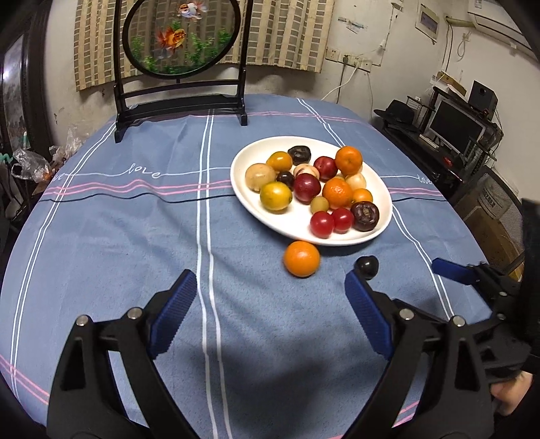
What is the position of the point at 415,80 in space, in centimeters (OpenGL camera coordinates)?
(110.5, 101.3, -102.6)

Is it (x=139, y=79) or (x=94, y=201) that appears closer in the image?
(x=94, y=201)

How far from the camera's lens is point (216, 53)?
393 millimetres

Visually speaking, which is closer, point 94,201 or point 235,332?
point 235,332

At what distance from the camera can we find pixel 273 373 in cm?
14.4

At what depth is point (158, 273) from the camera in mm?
196

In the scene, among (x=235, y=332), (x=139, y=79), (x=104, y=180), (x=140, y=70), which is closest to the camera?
(x=235, y=332)

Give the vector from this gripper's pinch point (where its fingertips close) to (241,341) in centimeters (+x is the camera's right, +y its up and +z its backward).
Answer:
(-2.6, -8.1, -3.2)

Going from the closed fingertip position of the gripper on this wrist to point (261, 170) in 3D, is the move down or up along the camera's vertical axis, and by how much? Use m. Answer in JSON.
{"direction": "up", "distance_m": 0.096}

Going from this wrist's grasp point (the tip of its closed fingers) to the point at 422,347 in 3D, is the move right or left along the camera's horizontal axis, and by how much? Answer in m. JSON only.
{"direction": "right", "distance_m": 0.055}

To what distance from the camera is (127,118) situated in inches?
16.36

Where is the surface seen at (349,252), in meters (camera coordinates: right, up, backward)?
(0.101, -0.049, -0.248)

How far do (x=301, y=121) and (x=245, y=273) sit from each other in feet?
1.45

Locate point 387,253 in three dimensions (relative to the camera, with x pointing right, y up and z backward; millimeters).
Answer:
(164, -54, -250)

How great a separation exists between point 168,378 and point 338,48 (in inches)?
57.43

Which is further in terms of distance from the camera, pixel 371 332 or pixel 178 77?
pixel 178 77

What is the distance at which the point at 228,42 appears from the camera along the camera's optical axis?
1.241 ft

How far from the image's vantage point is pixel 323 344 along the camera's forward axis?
16.6cm

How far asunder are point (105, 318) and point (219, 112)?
56.4 cm

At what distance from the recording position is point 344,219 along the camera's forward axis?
249 millimetres

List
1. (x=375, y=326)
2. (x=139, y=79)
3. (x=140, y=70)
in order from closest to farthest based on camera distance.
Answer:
(x=375, y=326), (x=140, y=70), (x=139, y=79)

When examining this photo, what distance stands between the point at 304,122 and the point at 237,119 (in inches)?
7.14

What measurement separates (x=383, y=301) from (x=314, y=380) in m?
0.13

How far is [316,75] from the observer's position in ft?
3.33

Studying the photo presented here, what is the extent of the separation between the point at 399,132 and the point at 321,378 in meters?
1.38

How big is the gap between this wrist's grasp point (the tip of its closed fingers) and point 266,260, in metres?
0.10

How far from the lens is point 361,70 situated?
99.9 centimetres
